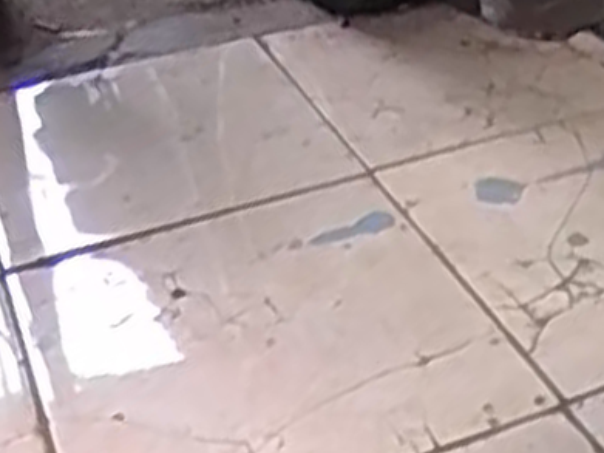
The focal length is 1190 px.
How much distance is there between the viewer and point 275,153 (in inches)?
53.94

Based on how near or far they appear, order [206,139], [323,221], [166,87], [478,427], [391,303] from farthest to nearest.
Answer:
[166,87]
[206,139]
[323,221]
[391,303]
[478,427]

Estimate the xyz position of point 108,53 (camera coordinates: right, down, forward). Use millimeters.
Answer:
(-262, -235, 1612)

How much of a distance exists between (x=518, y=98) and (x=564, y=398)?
1.667ft

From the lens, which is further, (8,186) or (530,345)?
(8,186)

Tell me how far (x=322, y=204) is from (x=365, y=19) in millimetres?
452

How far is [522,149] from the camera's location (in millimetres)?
1323

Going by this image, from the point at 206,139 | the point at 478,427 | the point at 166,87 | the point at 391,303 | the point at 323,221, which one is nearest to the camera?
the point at 478,427

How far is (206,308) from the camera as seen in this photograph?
3.801 feet

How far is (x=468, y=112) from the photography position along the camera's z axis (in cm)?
140.4

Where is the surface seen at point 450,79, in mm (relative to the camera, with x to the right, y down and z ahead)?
(187, -185, 1485)

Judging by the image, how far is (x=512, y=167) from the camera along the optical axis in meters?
1.30

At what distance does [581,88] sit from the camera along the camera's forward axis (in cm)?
142.6

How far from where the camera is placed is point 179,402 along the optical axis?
3.462 feet

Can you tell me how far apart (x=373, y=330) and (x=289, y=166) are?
294 millimetres

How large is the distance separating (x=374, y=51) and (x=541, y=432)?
71.5cm

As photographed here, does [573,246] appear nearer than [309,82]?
Yes

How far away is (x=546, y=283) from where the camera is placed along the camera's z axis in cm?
113.7

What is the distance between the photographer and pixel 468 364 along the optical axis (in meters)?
1.05

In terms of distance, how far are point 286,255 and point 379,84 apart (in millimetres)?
352

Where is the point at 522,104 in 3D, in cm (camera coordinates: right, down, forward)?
(26.5, -14.6, 141.2)

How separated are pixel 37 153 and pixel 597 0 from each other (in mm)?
743

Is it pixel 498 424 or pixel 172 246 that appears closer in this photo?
pixel 498 424
